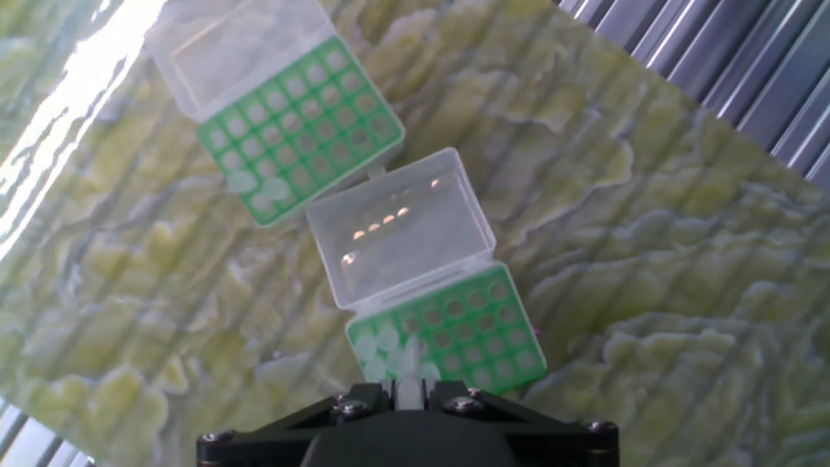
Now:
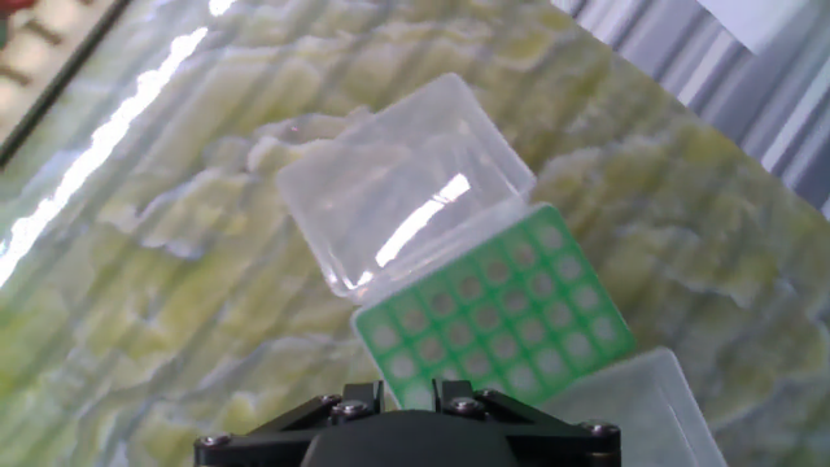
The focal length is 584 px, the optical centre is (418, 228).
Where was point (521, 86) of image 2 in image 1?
out of view
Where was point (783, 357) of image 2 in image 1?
[591, 171]
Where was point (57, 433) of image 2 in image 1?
[26, 259]
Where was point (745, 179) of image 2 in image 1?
[557, 25]
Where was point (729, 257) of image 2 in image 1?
[545, 92]
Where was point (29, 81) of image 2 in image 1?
out of view
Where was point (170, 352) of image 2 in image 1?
[103, 192]
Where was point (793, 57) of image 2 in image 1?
out of view
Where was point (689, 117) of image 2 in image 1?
out of view
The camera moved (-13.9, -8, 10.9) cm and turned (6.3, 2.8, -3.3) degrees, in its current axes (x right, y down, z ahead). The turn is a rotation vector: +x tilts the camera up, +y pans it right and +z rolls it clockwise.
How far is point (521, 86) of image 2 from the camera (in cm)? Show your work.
Same point in image 1: out of view, so can't triangulate
Depth: about 44.3 cm
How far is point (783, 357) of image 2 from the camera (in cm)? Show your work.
Same point in image 1: (591, 171)
Lens distortion: small
Corrected for the turn = (591, 171) rotated by (-6.3, -2.8, 3.3) degrees = (561, 245)
Shift in x = 561 - 783 = -222 px
Pixels from centre = 561 - 418 = 143 px
Depth = (focal length * move right - pixels from centre * move ahead) / shift = (584 * (-13.9) - 143 * 10.9) / (-222) = (-8117.6 - 1558.7) / (-222) = -9676.3 / (-222) = 43.6 cm
